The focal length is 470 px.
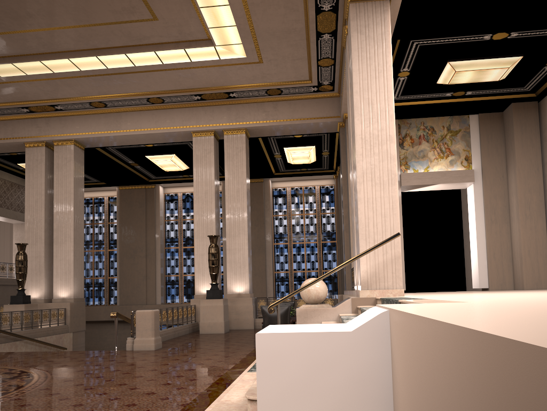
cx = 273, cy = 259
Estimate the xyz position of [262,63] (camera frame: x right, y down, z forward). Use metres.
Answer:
(-0.31, -5.33, 12.81)

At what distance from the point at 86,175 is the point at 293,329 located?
19.7 meters

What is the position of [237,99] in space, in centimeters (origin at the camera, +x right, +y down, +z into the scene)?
(-113, -507, 1492)

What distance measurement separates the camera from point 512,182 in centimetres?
1374

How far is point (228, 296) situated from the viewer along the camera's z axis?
14.8 m

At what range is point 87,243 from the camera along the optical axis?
23.2m

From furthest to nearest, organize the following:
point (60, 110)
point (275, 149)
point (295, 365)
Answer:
point (275, 149) → point (60, 110) → point (295, 365)

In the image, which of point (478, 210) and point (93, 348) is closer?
point (478, 210)

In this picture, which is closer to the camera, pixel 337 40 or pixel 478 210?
pixel 337 40

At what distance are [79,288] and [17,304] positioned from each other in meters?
2.14

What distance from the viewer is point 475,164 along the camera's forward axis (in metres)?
14.3

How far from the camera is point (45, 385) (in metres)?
5.97

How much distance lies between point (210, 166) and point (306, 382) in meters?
12.7

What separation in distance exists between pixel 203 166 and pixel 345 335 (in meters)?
12.7

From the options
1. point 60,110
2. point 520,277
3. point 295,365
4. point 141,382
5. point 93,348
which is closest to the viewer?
point 295,365

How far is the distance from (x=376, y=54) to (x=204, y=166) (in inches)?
315

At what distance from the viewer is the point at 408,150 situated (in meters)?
14.6

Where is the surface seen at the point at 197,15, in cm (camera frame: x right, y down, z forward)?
(-174, -556, 1075)

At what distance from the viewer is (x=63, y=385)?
5.94 metres

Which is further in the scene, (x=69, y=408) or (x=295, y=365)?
(x=69, y=408)

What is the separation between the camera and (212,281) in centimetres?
1352

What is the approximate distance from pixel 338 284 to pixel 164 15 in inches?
552

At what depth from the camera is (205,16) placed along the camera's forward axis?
10564 millimetres
